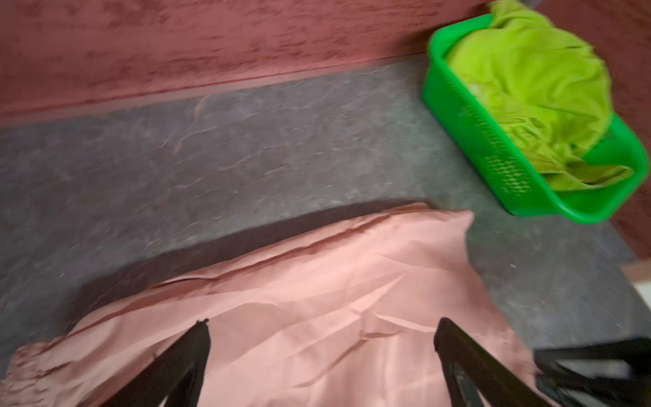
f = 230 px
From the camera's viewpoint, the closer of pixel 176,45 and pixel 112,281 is pixel 112,281.
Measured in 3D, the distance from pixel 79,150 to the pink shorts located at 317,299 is fifteen inches.
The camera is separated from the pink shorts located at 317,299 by twelve inches.
